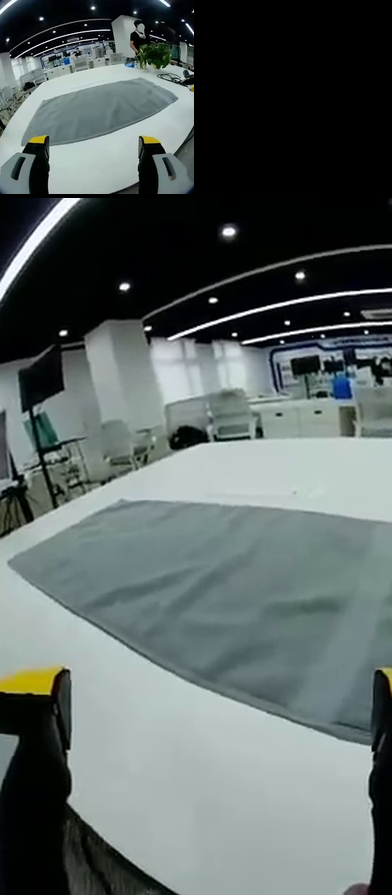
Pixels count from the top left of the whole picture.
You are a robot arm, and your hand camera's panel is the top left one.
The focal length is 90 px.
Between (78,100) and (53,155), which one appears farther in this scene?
(78,100)

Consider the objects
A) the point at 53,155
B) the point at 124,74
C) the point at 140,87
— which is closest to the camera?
the point at 53,155

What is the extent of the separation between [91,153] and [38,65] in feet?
24.146

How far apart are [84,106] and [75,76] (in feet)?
1.893

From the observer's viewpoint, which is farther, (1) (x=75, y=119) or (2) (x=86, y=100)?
(2) (x=86, y=100)

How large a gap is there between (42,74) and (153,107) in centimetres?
297.3

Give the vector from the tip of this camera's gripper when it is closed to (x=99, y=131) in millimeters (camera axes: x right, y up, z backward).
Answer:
(10, -49, -113)

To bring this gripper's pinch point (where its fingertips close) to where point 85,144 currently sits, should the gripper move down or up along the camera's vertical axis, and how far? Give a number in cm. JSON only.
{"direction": "down", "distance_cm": 7.4}

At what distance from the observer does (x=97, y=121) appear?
0.907 ft

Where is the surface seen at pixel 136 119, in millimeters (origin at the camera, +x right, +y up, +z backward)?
(127, -73, -250)

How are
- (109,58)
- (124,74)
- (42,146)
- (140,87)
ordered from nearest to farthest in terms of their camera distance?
(42,146) < (140,87) < (124,74) < (109,58)

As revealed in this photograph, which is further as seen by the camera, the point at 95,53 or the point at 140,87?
the point at 95,53

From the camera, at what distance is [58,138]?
0.226m

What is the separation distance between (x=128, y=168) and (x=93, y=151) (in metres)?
0.097

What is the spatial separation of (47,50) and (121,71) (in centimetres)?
674.5

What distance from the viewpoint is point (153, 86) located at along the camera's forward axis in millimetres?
428

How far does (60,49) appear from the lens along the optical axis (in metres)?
5.321

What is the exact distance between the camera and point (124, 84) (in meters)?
0.502

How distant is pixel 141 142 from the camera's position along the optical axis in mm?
85

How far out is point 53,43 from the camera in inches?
190.86

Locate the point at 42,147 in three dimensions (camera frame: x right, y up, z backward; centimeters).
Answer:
(-6.0, -5.5, -6.7)

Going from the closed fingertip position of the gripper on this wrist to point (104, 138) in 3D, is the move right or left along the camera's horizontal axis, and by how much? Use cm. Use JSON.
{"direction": "right", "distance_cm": 2.3}

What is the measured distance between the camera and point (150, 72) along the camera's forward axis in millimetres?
689

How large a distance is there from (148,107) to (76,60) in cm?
277.4

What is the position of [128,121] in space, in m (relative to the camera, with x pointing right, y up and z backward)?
(0.101, -0.076, -0.253)

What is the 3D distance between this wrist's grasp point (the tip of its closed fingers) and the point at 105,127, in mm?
134

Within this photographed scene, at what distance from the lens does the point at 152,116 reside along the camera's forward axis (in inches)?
9.61
